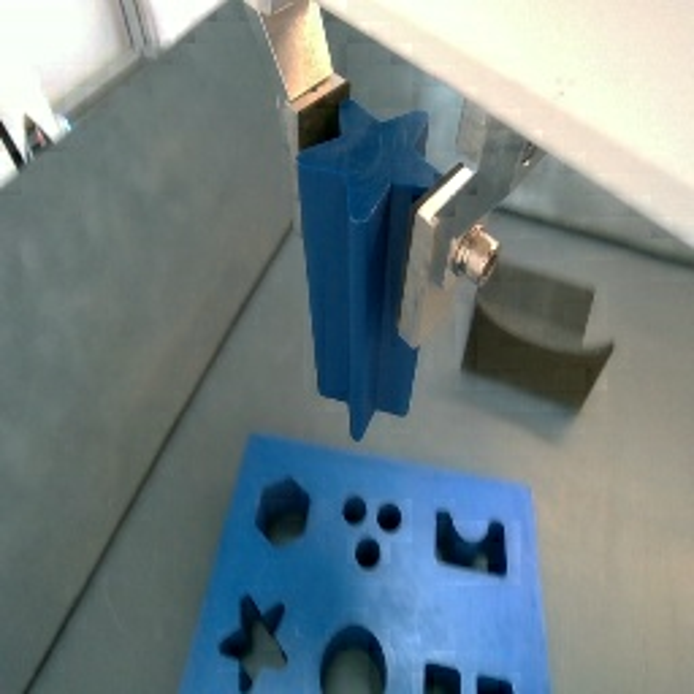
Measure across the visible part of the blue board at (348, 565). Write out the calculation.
Actual size ≈ 22.7 cm
Edge pixels: (218, 565), (535, 565)
Apparent size = 535 - 218 = 317 px
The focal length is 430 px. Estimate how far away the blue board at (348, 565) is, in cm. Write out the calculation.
Distance = focal length × actual size / apparent size = 430 × 22.7 / 317 = 30.8 cm
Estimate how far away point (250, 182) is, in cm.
52.5
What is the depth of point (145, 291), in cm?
41.4
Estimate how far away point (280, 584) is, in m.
0.296
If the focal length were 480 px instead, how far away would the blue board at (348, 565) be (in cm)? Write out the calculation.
Distance = focal length × actual size / apparent size = 480 × 22.7 / 317 = 34.4 cm
